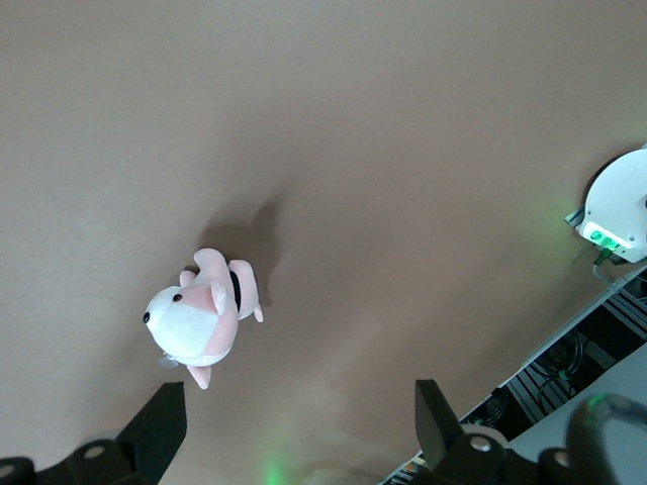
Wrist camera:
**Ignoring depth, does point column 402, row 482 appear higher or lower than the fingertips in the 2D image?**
Lower

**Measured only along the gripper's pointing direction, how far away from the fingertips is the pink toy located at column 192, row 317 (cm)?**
29.2 cm

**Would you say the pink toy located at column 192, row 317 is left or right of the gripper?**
Left

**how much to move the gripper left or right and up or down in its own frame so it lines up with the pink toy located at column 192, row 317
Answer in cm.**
Left: 14.3 cm, down: 6.1 cm

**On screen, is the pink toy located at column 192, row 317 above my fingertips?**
Yes

